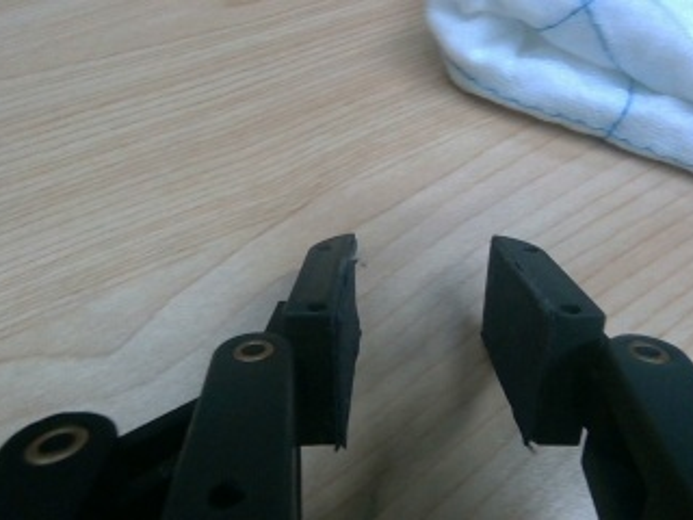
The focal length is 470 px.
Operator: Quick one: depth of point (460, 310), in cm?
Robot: about 11.1 centimetres
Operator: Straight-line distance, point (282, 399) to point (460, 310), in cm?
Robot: about 6.2 centimetres
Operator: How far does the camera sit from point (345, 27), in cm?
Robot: about 16.4 centimetres
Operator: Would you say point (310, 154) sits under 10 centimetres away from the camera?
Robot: nope
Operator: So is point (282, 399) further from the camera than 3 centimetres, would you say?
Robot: yep
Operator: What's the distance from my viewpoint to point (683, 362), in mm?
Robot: about 62 millimetres
